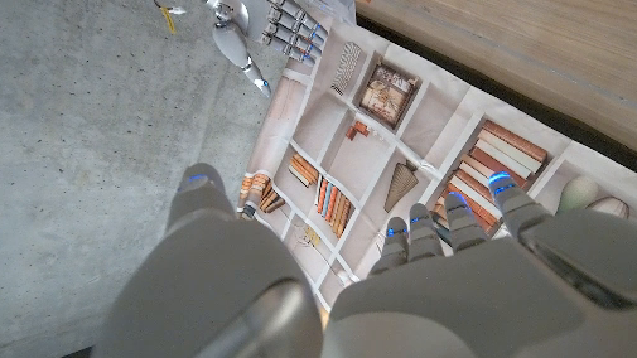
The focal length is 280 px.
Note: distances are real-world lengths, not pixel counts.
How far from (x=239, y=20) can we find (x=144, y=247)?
3.365ft

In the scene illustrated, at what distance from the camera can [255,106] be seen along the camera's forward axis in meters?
1.13

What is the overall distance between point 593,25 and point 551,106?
1.131 ft

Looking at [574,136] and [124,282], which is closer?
[574,136]

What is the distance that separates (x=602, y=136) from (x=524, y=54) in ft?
0.92

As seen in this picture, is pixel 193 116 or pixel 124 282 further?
pixel 124 282

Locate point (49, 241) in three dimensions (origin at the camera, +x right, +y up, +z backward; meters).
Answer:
(-0.822, -0.180, -0.950)

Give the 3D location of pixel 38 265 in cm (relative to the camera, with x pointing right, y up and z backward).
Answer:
(-87.1, -25.2, -96.8)

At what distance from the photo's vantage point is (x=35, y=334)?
3.611 ft

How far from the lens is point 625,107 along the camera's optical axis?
29.8cm

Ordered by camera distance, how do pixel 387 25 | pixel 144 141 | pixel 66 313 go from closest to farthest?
pixel 387 25 < pixel 144 141 < pixel 66 313

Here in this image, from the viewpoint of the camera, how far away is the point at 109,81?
0.81m

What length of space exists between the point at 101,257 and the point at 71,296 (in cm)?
17.7

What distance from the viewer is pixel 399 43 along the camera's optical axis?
0.73 meters

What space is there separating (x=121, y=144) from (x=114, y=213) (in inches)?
9.90

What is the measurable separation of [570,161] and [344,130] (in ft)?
1.74

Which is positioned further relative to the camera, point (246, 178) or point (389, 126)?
point (246, 178)

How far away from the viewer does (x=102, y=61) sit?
30.78 inches

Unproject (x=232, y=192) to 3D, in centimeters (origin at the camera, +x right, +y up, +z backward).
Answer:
(-38.1, -5.7, -131.2)

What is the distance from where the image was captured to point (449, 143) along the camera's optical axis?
0.61m

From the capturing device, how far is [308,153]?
0.91m

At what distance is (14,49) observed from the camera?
2.244 ft

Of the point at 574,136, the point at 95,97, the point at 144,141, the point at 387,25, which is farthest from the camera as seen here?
the point at 144,141
